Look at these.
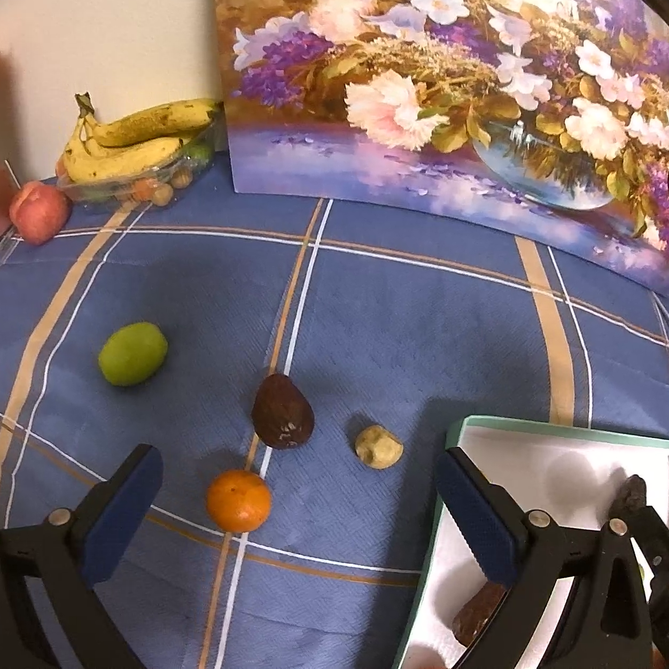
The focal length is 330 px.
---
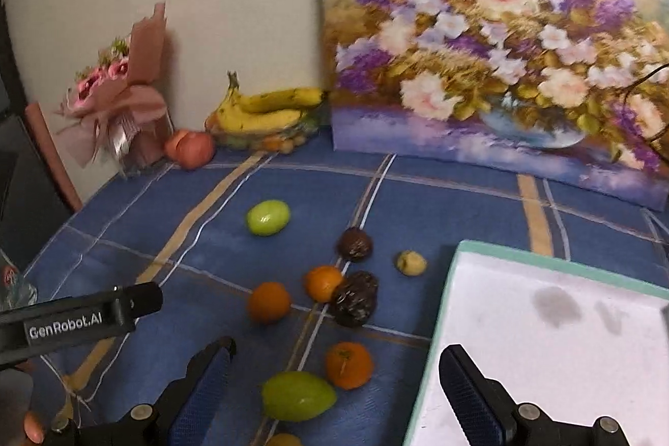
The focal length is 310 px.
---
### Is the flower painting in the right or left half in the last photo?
right

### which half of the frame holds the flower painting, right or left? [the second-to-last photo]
right

